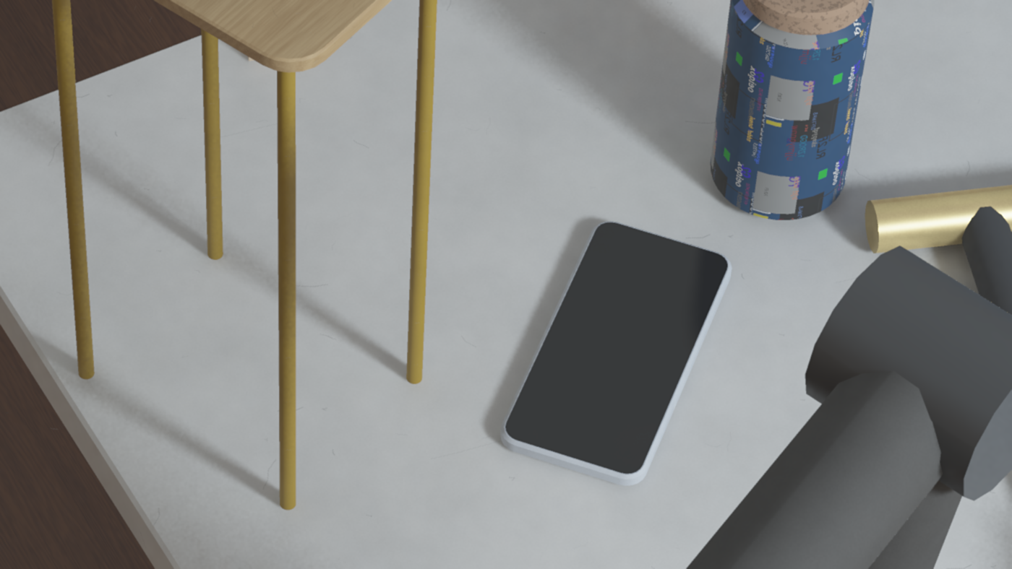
Operator: what is distance of the phone at pixel x=616, y=353 to the camera
Report lengths in cm. Spell it out.
Robot: one hundred eighty-six centimetres
Operator: What depth would a depth sensor at the camera report for pixel x=918, y=231, in cm? Spell it out.
Robot: one hundred ninety centimetres
Operator: How far off is pixel x=40, y=51 from whoever took this picture, in cm? Spell it out.
Robot: three hundred ten centimetres
Operator: Is pixel x=621, y=369 less than 380 centimetres out from the lens?
Robot: yes
Operator: Give the depth of pixel x=168, y=341 relative to the camera. Report lengths in cm. Spell it out.
Robot: one hundred eighty-six centimetres
